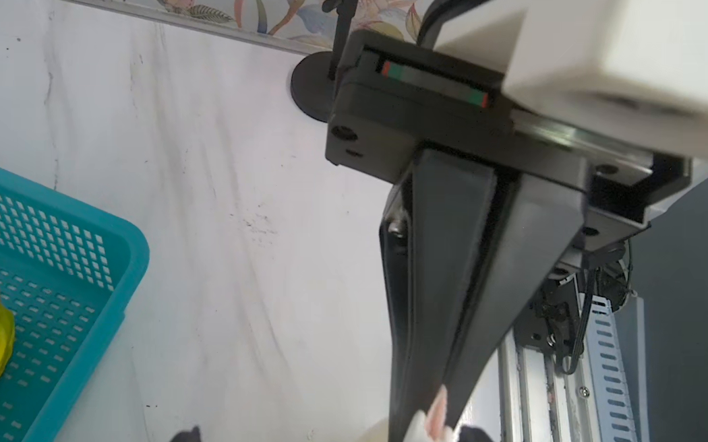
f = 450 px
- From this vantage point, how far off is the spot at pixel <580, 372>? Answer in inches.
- 19.0 in
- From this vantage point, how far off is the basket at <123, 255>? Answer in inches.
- 14.3 in
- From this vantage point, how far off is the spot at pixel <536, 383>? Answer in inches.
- 18.5 in
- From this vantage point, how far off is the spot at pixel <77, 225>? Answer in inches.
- 14.2 in
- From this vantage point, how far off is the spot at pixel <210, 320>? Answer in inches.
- 17.3 in
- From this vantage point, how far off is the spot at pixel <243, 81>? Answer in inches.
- 23.3 in
